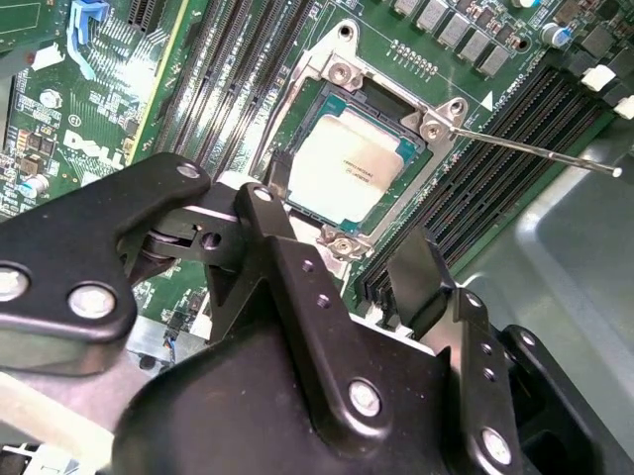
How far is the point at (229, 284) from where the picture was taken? 108 mm
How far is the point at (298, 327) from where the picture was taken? 71 mm
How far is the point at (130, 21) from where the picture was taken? 137 mm
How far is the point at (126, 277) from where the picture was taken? 66 mm
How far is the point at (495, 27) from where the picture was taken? 147 mm
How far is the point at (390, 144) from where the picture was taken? 167 mm
